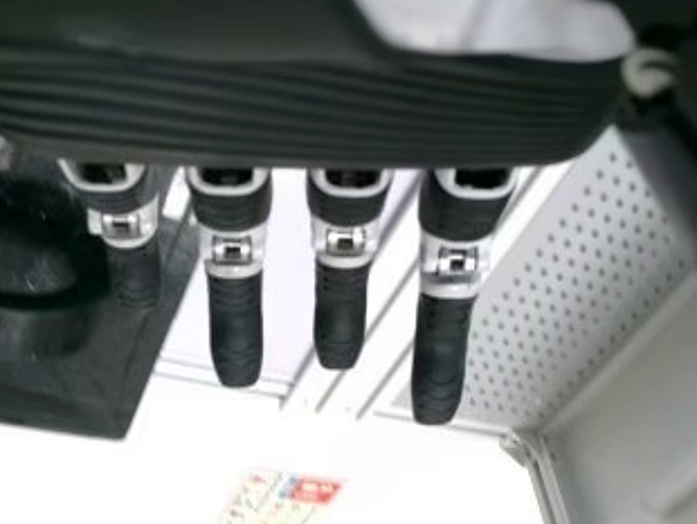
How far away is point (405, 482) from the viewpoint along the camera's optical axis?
126.2cm

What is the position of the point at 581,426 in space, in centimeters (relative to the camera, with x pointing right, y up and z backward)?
(29.8, -20.7, -107.7)

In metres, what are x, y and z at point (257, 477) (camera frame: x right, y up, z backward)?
(-0.131, -0.312, -1.227)

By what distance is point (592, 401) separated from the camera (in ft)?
3.506

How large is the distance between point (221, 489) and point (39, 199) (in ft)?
3.352

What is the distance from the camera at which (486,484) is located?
1.281 m

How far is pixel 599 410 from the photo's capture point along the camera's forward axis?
1.052 meters

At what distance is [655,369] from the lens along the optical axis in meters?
0.980

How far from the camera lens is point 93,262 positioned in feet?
1.012

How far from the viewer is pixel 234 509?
128.5 centimetres

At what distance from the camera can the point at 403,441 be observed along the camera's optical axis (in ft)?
3.912

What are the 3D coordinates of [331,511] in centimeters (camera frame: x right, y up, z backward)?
(-2.5, -38.6, -131.0)

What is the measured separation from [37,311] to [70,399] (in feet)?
0.301

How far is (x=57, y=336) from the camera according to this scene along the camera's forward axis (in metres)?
0.293

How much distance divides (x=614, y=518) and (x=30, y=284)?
2.723 ft

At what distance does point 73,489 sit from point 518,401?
66.2cm
